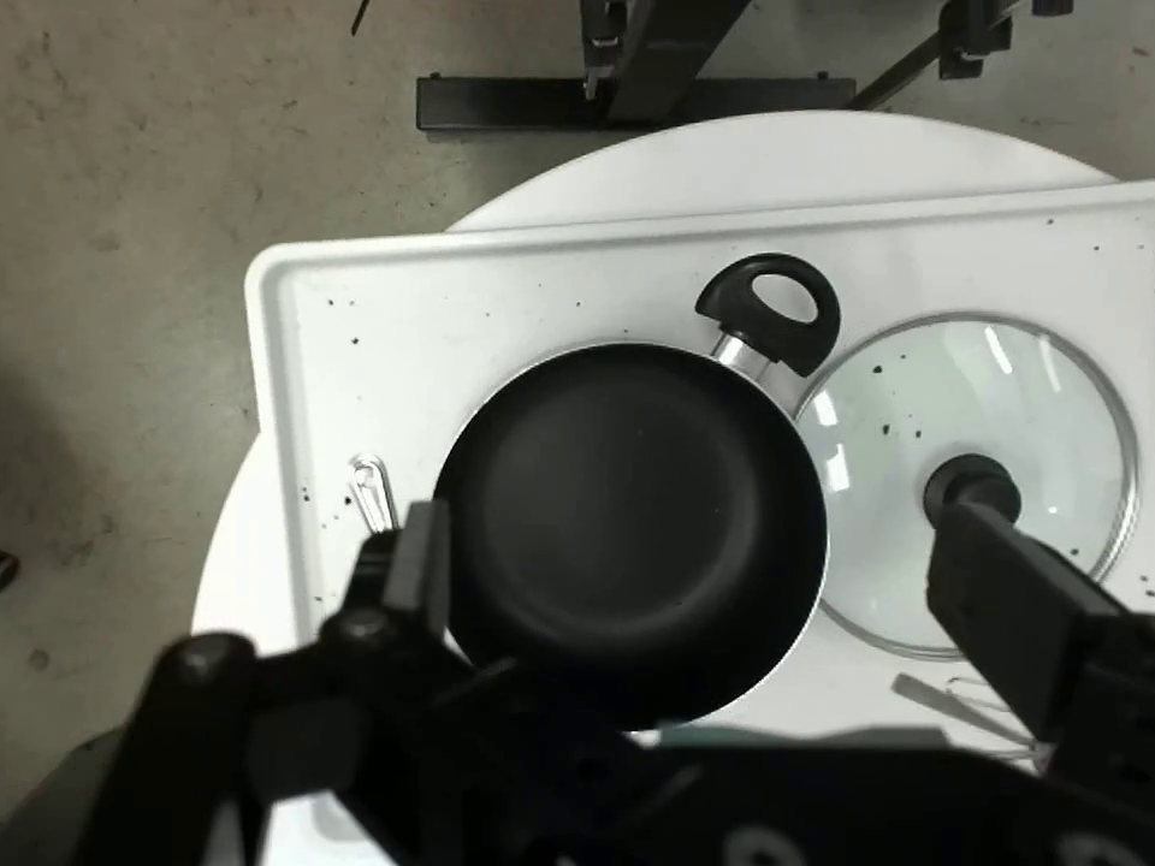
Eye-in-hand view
The estimate for the length of the pot handle at column 793, row 340 is 8.1 cm.
Relative to the camera, the pot handle at column 793, row 340 sits at a depth of 52.5 cm.
The pot handle at column 793, row 340 measures 5.7 cm across.
